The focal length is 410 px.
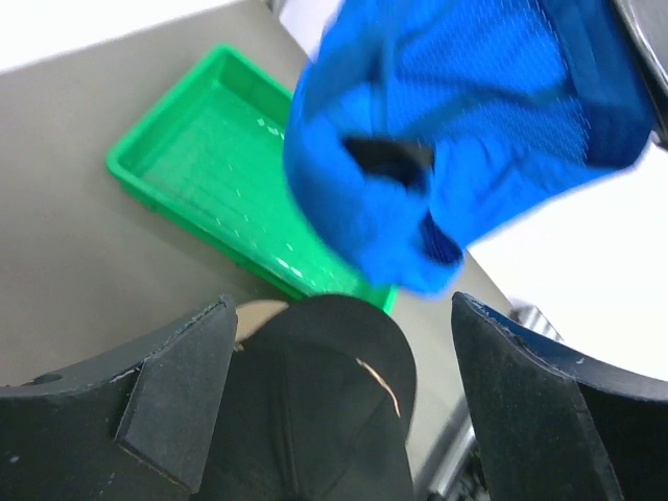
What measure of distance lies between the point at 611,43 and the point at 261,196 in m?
0.442

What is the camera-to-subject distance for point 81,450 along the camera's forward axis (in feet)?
0.210

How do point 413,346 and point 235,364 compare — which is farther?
point 413,346

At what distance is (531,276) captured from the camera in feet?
2.377

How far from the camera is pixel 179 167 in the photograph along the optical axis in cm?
51.8

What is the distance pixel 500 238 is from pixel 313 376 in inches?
22.23

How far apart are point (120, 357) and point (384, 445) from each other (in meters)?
0.197

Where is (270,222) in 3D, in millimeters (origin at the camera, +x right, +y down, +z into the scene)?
(-93, -38, 555)

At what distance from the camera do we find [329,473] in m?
0.212

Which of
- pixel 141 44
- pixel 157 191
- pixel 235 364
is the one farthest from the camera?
pixel 141 44

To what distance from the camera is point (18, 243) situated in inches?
16.18

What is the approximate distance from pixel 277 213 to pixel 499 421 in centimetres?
48.8

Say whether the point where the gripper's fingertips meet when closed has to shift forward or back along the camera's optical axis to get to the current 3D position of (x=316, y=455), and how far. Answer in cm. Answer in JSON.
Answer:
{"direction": "forward", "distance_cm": 6.6}

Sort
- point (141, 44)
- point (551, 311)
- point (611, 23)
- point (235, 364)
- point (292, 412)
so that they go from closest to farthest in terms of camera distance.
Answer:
point (611, 23) → point (292, 412) → point (235, 364) → point (141, 44) → point (551, 311)

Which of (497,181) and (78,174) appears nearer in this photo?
(497,181)

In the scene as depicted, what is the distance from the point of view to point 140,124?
1.469 ft

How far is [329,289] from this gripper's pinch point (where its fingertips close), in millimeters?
416

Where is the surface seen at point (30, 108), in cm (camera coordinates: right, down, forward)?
(-35.0, -16.2, 45.7)

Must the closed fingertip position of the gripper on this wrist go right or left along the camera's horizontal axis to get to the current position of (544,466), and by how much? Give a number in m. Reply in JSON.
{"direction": "right", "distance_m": 0.039}

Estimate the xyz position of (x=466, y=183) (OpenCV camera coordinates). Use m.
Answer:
(0.076, -0.041, 0.243)

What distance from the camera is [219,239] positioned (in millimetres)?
459

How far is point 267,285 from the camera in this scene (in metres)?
0.527

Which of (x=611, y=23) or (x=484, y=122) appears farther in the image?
(x=484, y=122)

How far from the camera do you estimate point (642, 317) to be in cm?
64.3

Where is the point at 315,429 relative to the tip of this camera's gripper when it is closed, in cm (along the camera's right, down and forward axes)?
(-1.4, 7.9, 7.4)

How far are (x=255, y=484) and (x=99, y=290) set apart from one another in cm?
32.2

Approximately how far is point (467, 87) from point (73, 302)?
42.1cm
